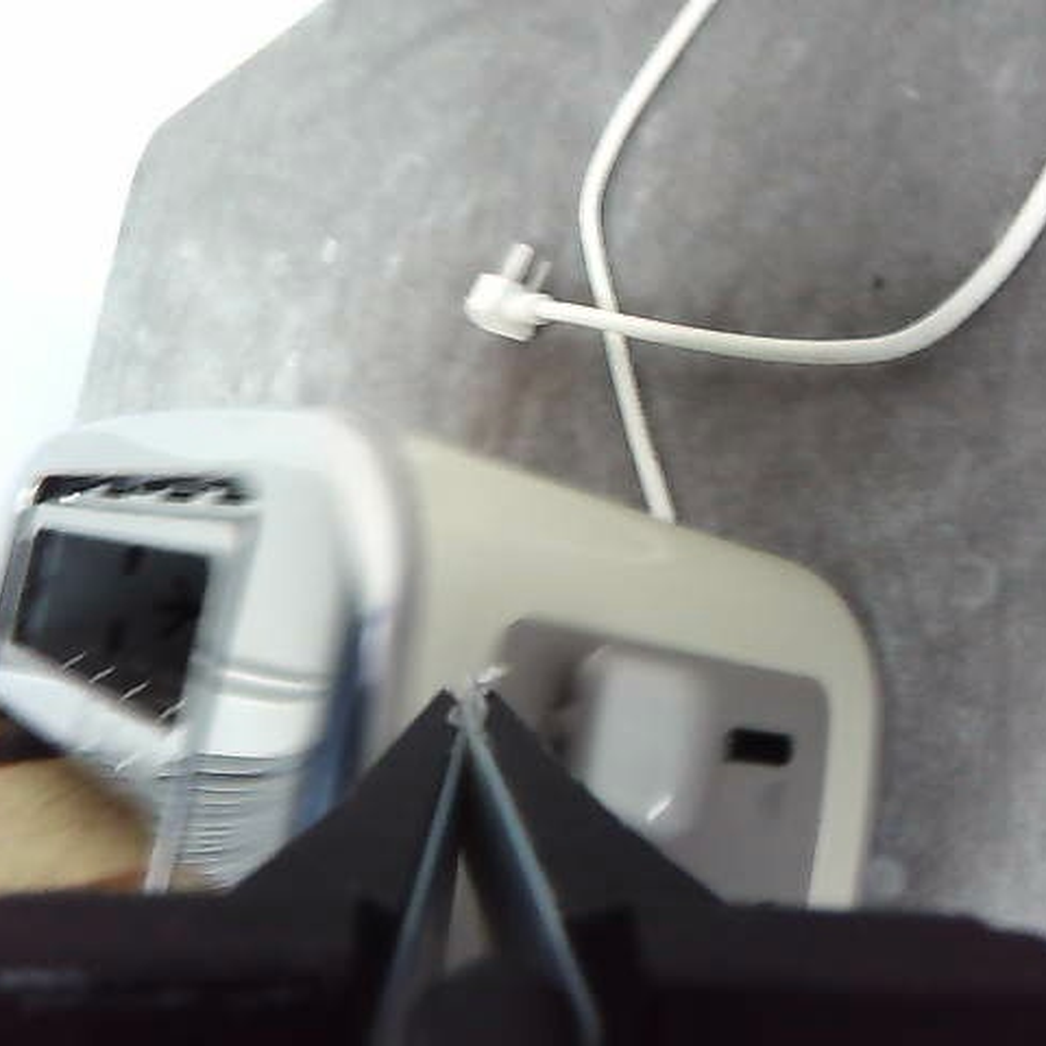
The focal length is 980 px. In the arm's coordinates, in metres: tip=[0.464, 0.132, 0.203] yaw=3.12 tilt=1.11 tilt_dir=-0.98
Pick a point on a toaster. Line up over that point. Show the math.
Toaster: pixel (245, 589)
Where the gripper would land: (1040, 842)
Error right in the image ≈ -0.070 m
Error up in the image ≈ 0.038 m
Image right, in the arm's axes = (cos(yaw), sin(yaw)) = (cos(3.12), sin(3.12)) = (-1.000, 0.022)
Image up, in the arm's axes = (-sin(yaw), cos(yaw)) = (-0.022, -1.000)
Move = error right × image right + error up × image up = -0.070 × (-1.000, 0.022) + 0.038 × (-0.022, -1.000) = (0.069, -0.040) m
Goal = tip + move = (0.464, 0.132) + (0.069, -0.040) = (0.533, 0.092) m
Length of the move = √(0.069² + (-0.040)²) = 0.080 m
Already lined up (within 0.02 m)? 0.080 ≥ 0.02, so no
